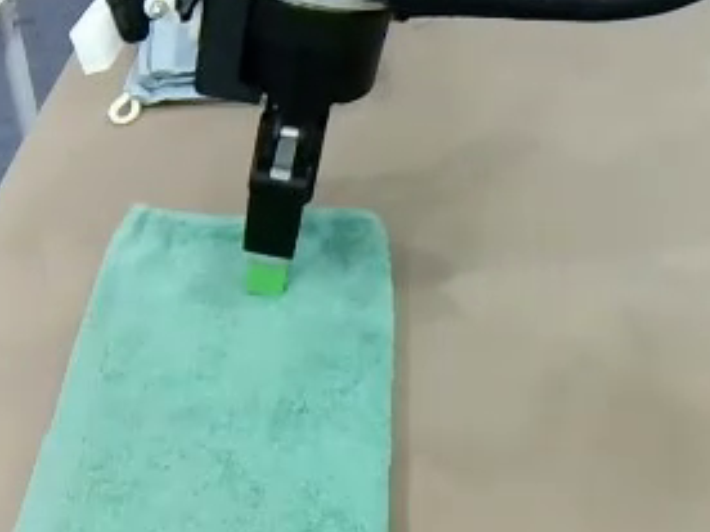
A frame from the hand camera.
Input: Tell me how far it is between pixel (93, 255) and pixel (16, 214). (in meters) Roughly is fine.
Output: roughly 0.08 meters
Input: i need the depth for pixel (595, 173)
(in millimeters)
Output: roughly 631 millimeters
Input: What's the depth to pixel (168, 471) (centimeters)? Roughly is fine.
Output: roughly 44 centimeters
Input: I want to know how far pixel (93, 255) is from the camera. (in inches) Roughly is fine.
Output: roughly 22 inches
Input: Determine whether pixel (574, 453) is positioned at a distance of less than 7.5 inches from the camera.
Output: no
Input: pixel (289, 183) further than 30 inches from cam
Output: no
